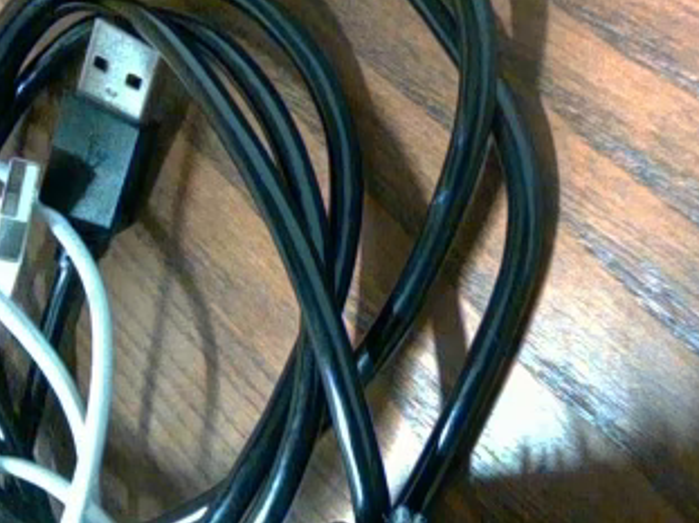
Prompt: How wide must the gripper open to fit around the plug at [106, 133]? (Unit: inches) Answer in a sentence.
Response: The true width of the plug at [106, 133] is 0.6in.

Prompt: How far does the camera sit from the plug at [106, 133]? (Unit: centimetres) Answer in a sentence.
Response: From the viewpoint of this photo, the plug at [106, 133] is 11.8cm away.

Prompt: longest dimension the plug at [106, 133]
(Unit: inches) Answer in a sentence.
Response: From one end to the other, the plug at [106, 133] is roughly 1.3in.

